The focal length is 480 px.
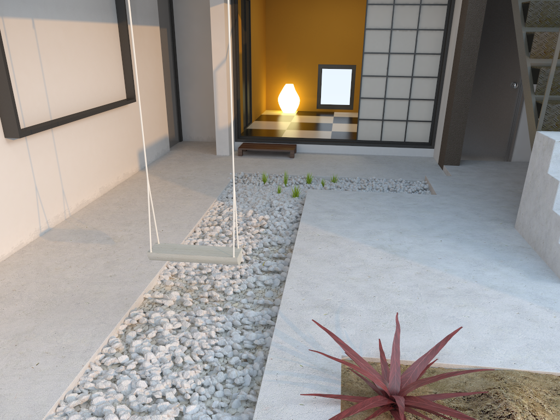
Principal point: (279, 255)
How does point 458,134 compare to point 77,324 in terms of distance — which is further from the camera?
point 458,134

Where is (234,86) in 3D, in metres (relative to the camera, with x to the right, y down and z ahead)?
(-0.57, -2.12, 6.06)

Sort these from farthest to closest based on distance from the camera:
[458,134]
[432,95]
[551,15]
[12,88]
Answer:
[432,95]
[458,134]
[551,15]
[12,88]

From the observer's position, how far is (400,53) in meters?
5.76

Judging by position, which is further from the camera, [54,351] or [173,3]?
[173,3]

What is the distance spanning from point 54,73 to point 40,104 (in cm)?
31

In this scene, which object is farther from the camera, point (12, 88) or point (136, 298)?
point (12, 88)

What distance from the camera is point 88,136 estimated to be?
13.9ft

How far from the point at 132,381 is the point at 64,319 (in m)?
0.68

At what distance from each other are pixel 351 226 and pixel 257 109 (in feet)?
15.9

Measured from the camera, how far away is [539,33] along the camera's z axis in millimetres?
3593

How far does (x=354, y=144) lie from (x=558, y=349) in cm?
435

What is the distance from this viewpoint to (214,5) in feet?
17.7

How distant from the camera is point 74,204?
4052 millimetres

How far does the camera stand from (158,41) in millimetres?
5693

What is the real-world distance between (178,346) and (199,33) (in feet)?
16.9

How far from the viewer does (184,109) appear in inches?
264

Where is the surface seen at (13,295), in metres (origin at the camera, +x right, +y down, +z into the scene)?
(-1.54, 0.23, 2.80)

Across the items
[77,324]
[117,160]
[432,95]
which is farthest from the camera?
[432,95]

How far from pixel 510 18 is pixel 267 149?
3.01 meters

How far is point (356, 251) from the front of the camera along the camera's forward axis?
3260mm

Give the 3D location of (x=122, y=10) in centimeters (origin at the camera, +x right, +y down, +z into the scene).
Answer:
(-148, -231, 454)

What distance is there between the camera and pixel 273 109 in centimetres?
885
